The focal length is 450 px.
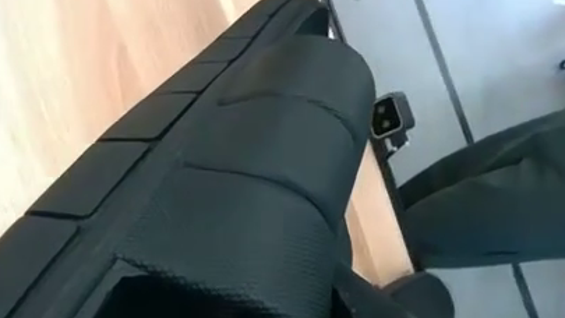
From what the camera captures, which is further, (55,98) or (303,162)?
(55,98)

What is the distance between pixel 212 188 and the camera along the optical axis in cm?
9.0

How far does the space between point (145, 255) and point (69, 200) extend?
26mm

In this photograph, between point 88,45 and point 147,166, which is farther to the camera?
point 88,45

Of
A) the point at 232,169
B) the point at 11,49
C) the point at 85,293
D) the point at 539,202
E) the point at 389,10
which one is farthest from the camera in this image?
the point at 389,10

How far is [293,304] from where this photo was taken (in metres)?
0.076

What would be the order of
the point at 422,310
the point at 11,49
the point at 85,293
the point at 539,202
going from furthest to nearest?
the point at 539,202
the point at 422,310
the point at 11,49
the point at 85,293

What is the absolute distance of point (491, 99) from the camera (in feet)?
8.398

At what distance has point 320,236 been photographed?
88 mm

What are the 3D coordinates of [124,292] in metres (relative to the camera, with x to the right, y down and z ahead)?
(-0.027, 0.023, 0.075)

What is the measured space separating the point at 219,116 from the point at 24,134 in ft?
0.490

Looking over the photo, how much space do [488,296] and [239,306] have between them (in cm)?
240.1

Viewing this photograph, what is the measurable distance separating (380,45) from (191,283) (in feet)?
7.389

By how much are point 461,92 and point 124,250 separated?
2.536m

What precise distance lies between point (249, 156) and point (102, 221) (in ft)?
0.106

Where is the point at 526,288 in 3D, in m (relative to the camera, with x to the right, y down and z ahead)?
(1.268, 0.673, 2.337)

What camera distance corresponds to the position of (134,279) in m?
0.075

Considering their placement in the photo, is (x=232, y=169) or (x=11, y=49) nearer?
(x=232, y=169)

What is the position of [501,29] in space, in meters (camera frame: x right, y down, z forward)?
(1.326, -0.777, 2.861)

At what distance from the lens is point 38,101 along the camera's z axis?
0.222 meters

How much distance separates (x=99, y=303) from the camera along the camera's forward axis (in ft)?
0.236

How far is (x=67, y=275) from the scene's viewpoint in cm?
7.6

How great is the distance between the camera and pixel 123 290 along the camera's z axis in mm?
75
